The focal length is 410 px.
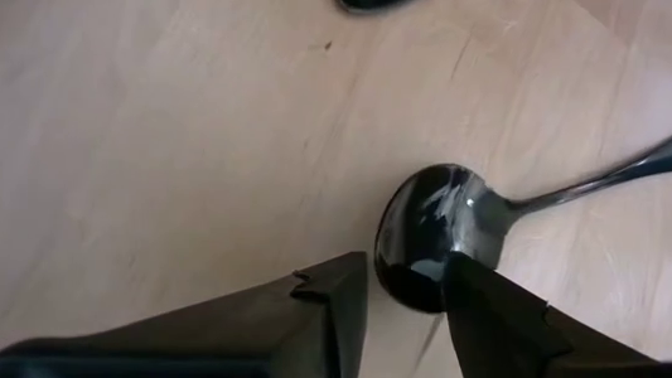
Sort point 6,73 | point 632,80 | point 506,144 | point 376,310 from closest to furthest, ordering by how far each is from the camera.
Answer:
point 6,73 < point 376,310 < point 506,144 < point 632,80

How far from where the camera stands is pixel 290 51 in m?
0.105

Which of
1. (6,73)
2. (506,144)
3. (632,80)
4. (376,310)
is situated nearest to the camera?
(6,73)

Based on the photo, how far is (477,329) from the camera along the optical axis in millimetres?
77

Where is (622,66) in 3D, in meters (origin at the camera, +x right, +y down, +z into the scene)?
(0.111, -0.048, 0.152)

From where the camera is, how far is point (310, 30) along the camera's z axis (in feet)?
0.352

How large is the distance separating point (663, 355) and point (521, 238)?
8.5cm

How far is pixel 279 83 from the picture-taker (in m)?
0.103

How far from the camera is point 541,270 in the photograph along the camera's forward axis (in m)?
0.129

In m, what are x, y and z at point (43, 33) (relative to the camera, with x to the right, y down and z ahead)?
(-0.060, -0.032, 0.086)

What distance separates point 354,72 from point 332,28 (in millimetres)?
13

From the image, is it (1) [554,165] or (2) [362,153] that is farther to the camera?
(1) [554,165]

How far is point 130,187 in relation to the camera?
89mm

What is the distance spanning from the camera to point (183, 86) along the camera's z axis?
0.312ft

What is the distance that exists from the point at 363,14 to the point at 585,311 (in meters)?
0.122

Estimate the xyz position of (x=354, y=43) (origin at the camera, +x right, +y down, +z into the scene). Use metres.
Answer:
(0.005, -0.040, 0.112)

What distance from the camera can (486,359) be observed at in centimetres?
7.4

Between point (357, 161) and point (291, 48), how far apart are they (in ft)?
0.110

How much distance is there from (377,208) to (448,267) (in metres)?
0.025

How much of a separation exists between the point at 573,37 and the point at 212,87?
12.7 centimetres

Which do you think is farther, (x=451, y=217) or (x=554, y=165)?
(x=554, y=165)

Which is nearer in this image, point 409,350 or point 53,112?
point 53,112

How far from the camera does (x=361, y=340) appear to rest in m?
0.092
